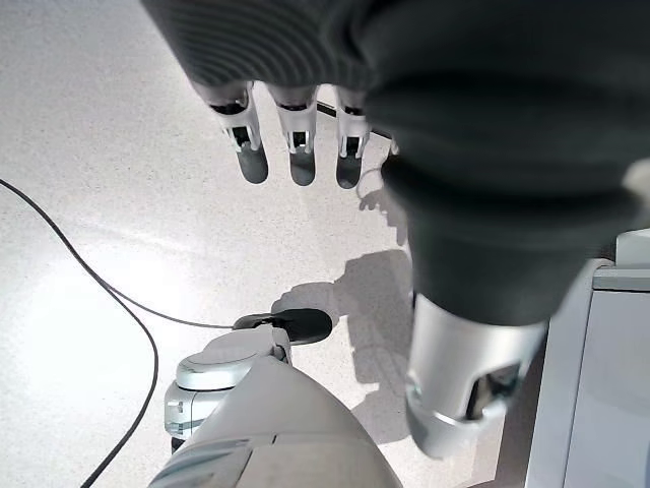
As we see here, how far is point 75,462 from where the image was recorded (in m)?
0.497

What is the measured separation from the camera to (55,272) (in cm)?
51.0

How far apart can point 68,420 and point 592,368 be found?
0.846 metres

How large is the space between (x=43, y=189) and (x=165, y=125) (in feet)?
0.718

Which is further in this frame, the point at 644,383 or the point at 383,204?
the point at 383,204

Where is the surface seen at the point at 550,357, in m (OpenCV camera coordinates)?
(0.431, 0.167, 0.592)

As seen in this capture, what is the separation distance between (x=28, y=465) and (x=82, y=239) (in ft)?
1.182

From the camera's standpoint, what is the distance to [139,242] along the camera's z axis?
0.537 m

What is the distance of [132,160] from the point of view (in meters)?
0.545

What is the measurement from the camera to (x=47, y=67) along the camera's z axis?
0.528 m

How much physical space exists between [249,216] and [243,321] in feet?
0.642

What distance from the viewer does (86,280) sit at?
0.517 metres

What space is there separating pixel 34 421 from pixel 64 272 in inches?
9.24

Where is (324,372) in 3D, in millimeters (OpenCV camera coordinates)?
(8, 203, 608)

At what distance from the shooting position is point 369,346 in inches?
24.76

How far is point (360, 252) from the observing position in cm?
64.4

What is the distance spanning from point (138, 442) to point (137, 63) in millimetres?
645

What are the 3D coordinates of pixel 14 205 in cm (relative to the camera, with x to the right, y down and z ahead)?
(-48.5, -9.8, 50.4)

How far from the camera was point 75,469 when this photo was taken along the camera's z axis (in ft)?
1.629
